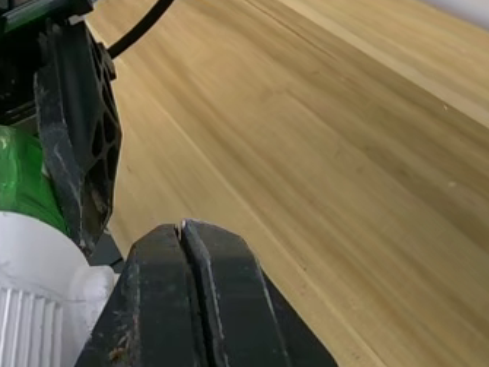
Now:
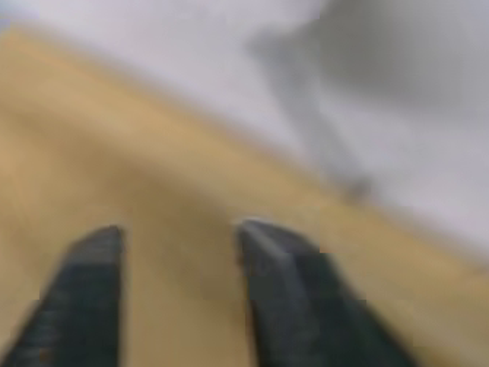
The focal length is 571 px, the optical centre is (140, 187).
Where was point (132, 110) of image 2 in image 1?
out of view
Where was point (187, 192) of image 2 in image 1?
[398, 89]
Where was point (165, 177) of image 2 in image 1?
[373, 72]
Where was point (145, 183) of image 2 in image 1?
[348, 77]
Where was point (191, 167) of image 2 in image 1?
[405, 61]
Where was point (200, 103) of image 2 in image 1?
out of view
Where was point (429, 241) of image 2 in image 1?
out of view
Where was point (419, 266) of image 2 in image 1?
out of view
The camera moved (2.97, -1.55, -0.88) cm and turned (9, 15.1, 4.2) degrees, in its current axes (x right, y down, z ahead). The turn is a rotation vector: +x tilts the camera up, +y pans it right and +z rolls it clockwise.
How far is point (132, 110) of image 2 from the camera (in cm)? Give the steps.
In image 1: out of view, so can't triangulate
Estimated depth ≈ 50.5 cm
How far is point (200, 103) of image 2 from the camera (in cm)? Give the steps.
In image 1: out of view, so can't triangulate
Estimated depth ≈ 45.4 cm
